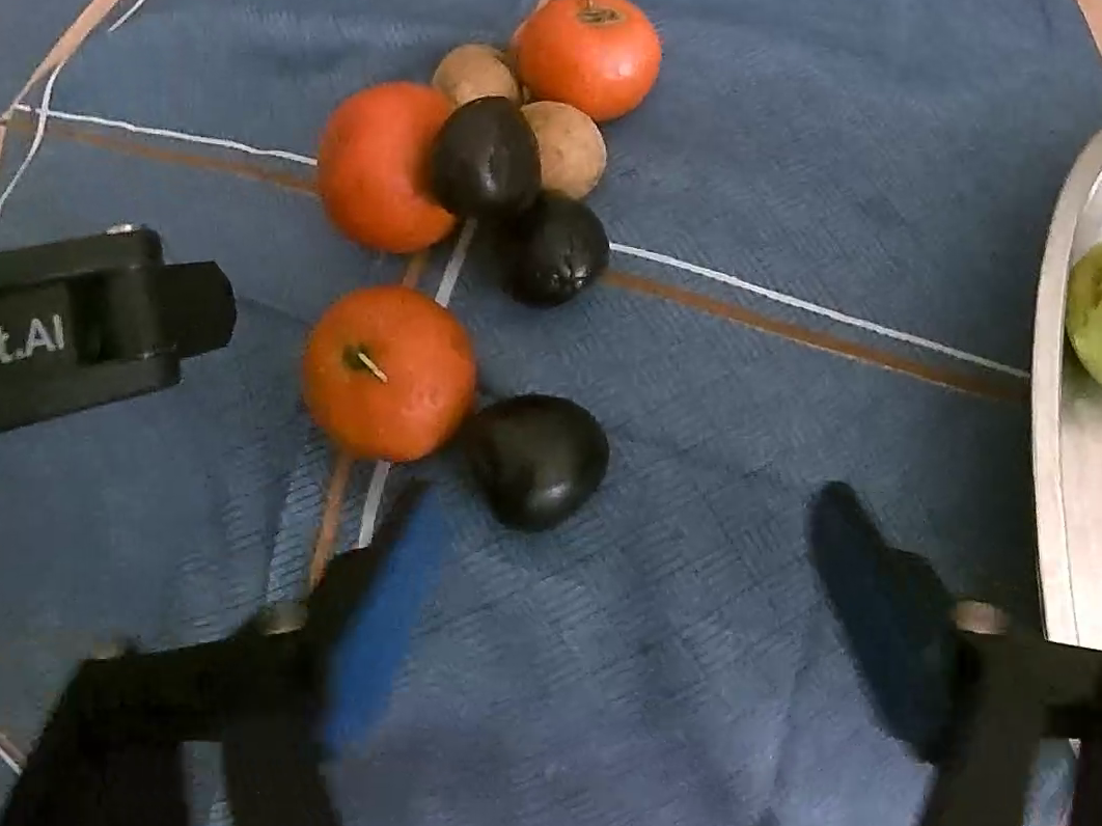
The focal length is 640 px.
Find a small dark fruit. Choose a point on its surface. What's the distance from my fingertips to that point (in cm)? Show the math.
Where the fingertips would meet: at (627, 500), depth ≈ 12.9 cm
Small dark fruit: at (534, 453), depth ≈ 11.7 cm
Ahead = object depth - fingertip depth = 11.7 - 12.9 = -1.2 cm
Right of the fingertips ≈ -1.7 cm
Down from the fingertips ≈ -1.2 cm
Total distance = sqrt(ahead^2 + right^2 + down^2) = sqrt((-1.2)^2 + (-1.7)^2 + (-1.2)^2) = 2.4 cm
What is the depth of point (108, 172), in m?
0.158
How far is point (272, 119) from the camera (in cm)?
16.3
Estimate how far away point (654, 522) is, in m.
0.129
